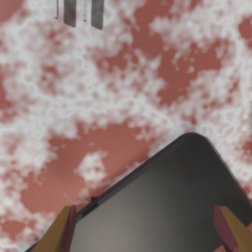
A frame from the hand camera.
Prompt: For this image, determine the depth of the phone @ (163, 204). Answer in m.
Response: 0.160

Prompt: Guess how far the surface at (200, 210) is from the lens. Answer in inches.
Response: 6.5

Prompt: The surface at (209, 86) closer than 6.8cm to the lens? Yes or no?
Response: No.

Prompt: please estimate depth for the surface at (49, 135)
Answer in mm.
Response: 148

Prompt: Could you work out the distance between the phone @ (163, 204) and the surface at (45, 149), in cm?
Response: 7.2

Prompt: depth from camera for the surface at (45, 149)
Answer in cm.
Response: 15.0

